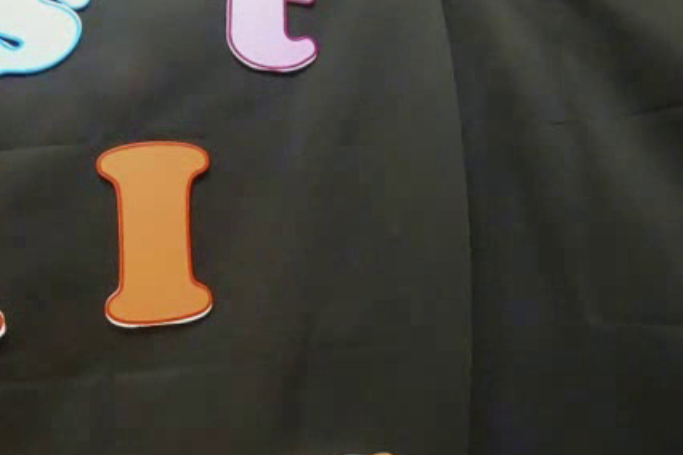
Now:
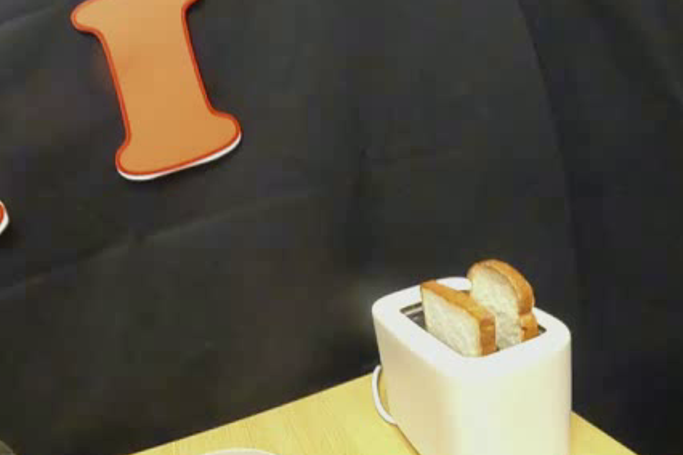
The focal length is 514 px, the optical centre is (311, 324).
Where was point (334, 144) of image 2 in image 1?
[286, 321]
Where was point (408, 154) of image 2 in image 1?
[345, 337]
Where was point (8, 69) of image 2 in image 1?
[34, 192]
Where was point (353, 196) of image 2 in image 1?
[293, 366]
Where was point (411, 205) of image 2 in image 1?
[339, 379]
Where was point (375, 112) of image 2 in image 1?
[327, 299]
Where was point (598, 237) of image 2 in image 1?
[493, 421]
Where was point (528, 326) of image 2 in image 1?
out of view
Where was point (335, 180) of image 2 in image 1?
[281, 351]
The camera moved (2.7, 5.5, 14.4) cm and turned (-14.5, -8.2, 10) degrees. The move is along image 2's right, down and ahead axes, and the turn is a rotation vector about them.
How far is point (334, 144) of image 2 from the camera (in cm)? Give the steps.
Match in image 1: (286, 321)
Lens distortion: too large to triangulate
Estimated depth: about 62.4 cm
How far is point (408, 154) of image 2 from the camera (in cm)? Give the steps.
Match in image 1: (345, 337)
Lens distortion: too large to triangulate
Estimated depth: about 63.9 cm
